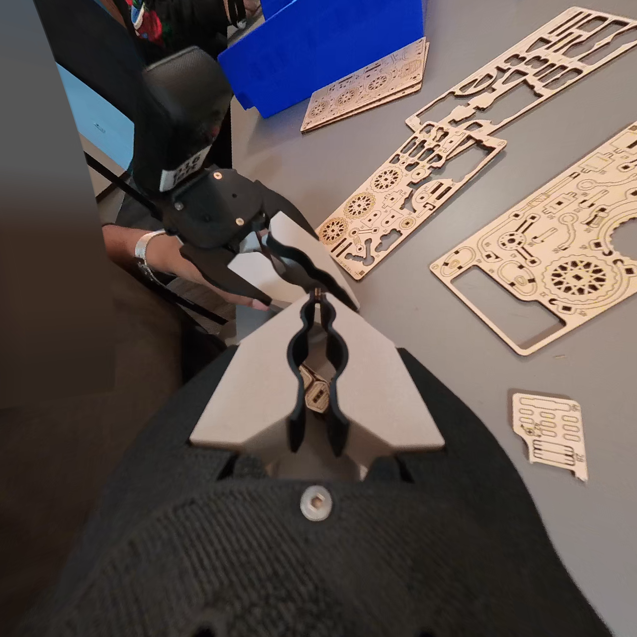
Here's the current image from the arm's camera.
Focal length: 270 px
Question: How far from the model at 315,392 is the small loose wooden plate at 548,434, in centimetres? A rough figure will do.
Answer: 14 cm

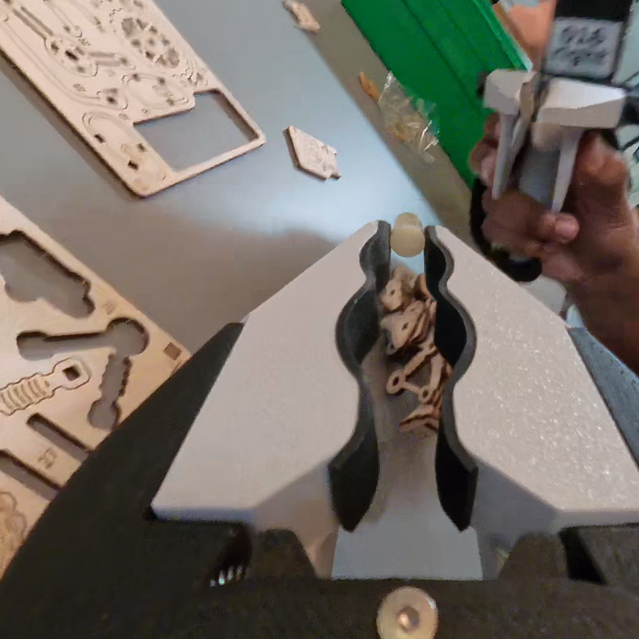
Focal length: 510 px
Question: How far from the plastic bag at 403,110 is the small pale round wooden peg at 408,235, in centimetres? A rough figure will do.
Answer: 31 cm

